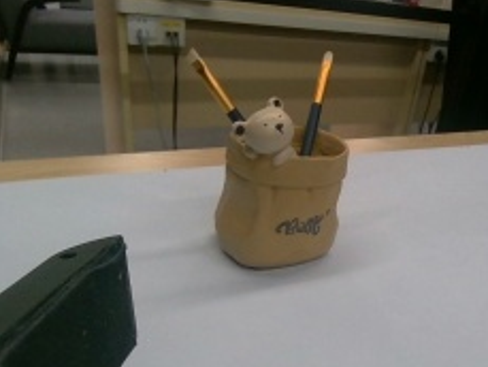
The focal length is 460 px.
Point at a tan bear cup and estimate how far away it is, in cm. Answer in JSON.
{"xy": [278, 210], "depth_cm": 28.1}
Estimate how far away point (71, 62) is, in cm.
378.5
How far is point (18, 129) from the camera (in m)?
2.39
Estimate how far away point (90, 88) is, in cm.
317.8
